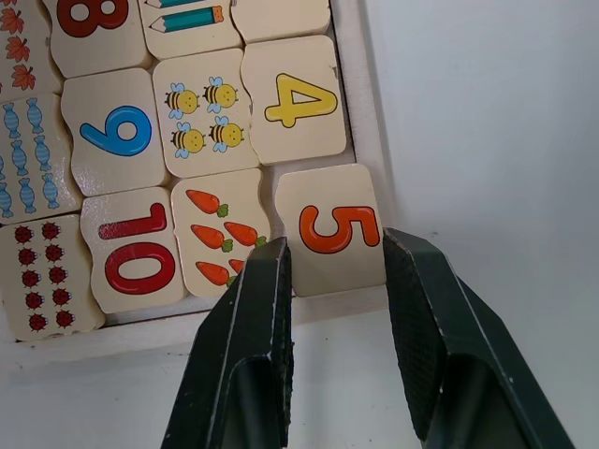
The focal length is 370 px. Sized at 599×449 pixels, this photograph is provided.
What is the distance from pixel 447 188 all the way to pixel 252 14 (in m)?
0.082

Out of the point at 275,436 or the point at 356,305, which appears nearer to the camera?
the point at 275,436

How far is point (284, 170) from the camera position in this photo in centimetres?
11.3

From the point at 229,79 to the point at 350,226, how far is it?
5.9cm

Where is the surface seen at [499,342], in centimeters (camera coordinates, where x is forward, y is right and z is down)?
(6.2, 3.2, 2.1)

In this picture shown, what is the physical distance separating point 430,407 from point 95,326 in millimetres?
103

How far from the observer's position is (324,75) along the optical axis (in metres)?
0.111

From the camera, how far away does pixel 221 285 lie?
113mm

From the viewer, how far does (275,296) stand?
0.071 metres

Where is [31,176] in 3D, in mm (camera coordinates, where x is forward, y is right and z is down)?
(113, -89, -14)

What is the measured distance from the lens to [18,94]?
11.3 cm

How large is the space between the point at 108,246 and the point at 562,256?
147 millimetres

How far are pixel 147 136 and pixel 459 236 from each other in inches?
4.08

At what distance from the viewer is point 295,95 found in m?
0.111

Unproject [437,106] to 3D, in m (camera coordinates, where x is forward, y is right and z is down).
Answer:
(0.117, 0.041, -0.036)

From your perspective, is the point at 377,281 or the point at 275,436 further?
the point at 377,281

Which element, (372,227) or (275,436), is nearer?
(275,436)

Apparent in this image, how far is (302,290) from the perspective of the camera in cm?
10.3

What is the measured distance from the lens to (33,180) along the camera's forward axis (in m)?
0.113

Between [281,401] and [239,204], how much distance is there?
6.3cm

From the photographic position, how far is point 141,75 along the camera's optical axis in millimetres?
112
